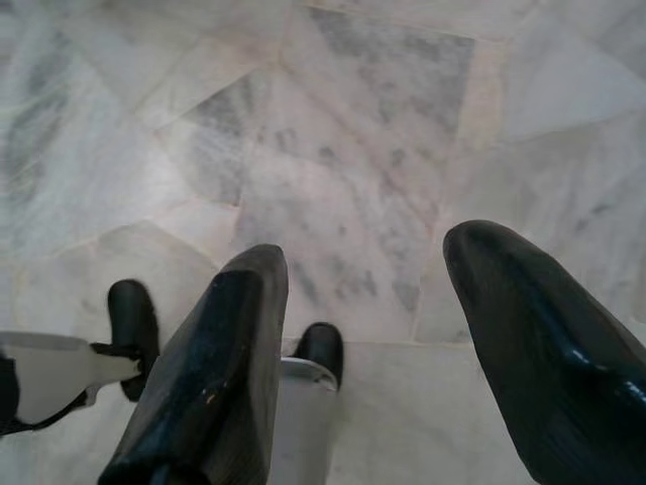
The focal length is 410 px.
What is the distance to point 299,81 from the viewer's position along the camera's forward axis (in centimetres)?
66.3

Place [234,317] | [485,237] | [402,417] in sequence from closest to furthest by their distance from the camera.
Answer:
[234,317] → [485,237] → [402,417]

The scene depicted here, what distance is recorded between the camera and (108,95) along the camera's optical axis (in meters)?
0.676

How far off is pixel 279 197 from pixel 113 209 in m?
0.272

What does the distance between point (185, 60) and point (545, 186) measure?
0.620 metres

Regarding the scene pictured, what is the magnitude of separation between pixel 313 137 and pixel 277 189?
0.335ft

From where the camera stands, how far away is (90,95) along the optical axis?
2.221 feet

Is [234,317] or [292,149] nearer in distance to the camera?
[234,317]

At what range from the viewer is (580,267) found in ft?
2.041

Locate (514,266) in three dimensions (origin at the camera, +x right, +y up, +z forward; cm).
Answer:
(3.4, -0.4, 7.2)

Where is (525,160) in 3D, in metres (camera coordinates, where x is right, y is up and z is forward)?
(0.319, 0.128, 0.635)

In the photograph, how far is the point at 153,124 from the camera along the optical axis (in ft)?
2.194

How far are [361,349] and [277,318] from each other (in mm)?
573

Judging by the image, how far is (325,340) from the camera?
2.017ft

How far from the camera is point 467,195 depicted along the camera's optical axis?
63.5 centimetres

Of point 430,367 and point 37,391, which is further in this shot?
point 430,367

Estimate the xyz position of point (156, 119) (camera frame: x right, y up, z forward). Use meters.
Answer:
(-0.274, 0.202, 0.669)

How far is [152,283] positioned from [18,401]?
29.3 cm

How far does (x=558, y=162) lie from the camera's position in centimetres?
63.3

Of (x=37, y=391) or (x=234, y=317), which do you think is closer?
(x=234, y=317)

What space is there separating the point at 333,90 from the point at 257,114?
0.130 meters

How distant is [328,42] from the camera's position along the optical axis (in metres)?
0.665

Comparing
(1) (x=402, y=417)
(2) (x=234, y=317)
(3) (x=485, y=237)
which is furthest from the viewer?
(1) (x=402, y=417)
